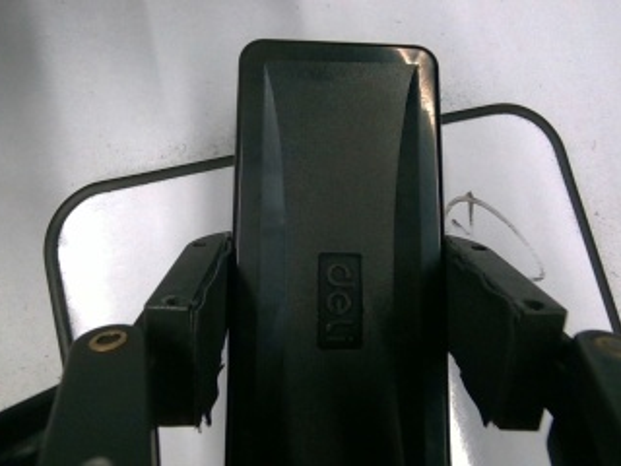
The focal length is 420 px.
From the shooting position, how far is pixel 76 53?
0.416 feet

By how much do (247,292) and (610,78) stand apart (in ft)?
0.507

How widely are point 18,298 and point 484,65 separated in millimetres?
165

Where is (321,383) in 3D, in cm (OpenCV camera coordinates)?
(0.2, 2.9, 8.0)

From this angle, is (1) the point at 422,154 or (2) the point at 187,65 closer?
(1) the point at 422,154

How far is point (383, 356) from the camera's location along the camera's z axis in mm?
82

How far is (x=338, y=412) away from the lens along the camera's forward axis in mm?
80

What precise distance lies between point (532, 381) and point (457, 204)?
78mm

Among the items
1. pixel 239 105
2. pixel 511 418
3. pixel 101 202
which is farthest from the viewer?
pixel 101 202

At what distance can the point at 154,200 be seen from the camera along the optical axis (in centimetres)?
12.1

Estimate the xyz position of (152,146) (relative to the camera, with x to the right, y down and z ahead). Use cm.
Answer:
(-4.8, -2.6, 12.6)

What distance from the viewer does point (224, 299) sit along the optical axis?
0.266 feet

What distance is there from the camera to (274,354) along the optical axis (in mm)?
81

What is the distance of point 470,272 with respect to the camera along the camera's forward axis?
0.259ft

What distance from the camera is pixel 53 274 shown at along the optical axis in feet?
0.372

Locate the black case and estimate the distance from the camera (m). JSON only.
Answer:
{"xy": [336, 233], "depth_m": 0.085}

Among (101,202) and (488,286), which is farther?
(101,202)

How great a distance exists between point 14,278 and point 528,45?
0.183 metres
